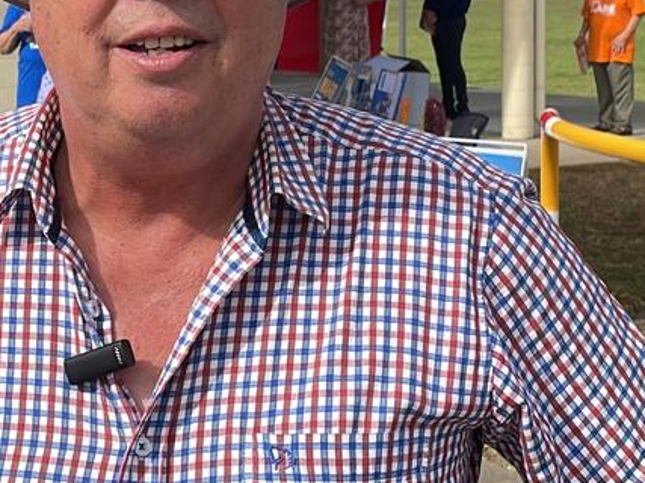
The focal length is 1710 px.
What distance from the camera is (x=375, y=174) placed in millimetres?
1612

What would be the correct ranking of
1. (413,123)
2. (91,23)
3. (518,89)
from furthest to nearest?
(518,89) > (413,123) > (91,23)

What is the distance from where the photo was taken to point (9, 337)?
1539 mm

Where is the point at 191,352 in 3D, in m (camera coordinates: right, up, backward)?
(-0.12, -0.10, -1.53)

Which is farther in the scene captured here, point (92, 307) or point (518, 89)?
point (518, 89)

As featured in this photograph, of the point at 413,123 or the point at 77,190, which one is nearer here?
the point at 77,190

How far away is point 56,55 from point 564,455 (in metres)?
0.59

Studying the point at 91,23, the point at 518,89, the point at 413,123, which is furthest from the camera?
the point at 518,89

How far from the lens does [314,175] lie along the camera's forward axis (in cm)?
160

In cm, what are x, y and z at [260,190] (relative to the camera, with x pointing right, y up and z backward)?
(-6, 5, -158)

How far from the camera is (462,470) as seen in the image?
1.63 m

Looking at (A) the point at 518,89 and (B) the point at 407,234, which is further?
(A) the point at 518,89

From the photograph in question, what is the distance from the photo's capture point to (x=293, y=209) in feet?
5.18

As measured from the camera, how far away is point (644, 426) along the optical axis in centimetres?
159

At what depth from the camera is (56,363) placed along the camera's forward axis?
60.1 inches

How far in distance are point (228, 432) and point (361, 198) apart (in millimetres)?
254

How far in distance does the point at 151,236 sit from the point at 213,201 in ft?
0.22

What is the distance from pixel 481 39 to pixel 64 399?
35.6 meters

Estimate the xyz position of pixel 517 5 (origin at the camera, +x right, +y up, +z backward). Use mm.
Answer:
(1792, 2182, -15819)

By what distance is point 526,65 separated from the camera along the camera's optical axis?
16.3m

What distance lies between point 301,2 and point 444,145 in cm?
43

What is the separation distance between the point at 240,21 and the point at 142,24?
9cm

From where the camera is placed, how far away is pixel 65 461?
4.93ft
